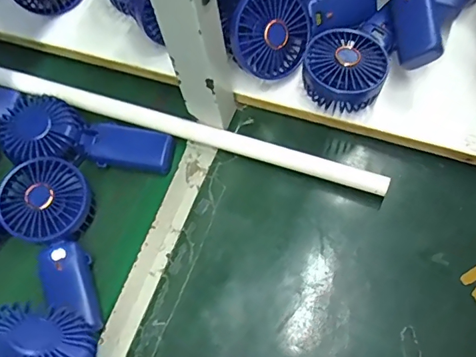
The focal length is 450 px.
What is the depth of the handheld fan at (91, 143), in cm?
49.1
